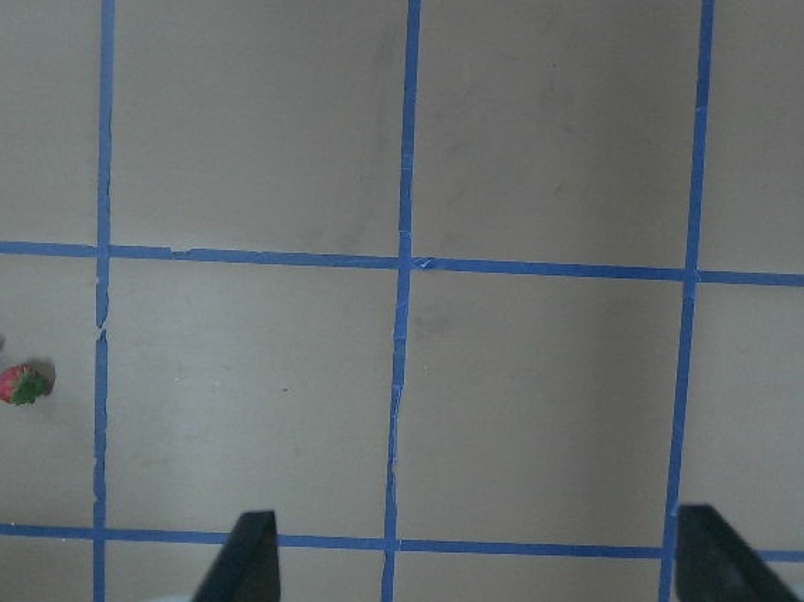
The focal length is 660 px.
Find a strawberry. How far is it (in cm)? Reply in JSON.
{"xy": [20, 383], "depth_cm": 51.2}
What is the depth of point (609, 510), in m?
0.56
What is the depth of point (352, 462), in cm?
54.7
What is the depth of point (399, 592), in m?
0.56
